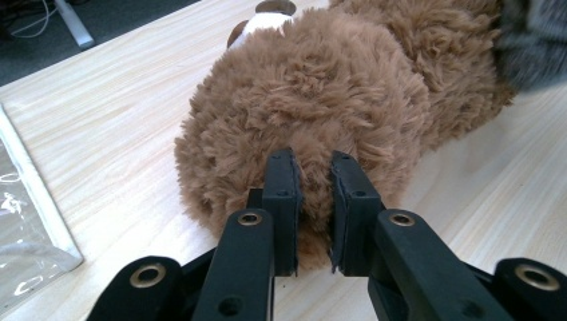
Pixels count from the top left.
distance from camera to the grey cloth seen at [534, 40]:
17cm
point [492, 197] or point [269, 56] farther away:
point [492, 197]
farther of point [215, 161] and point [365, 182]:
point [215, 161]
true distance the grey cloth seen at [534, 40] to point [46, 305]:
33cm
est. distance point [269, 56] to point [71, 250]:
18cm
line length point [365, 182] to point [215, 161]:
7cm
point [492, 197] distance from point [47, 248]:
29cm
